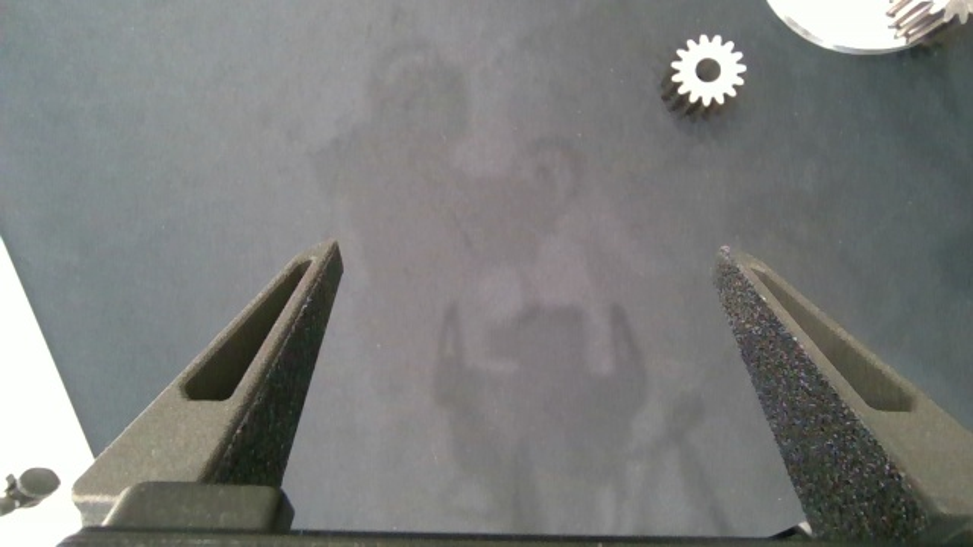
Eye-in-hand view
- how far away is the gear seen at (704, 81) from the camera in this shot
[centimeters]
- 30 cm
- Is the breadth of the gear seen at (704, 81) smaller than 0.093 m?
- yes
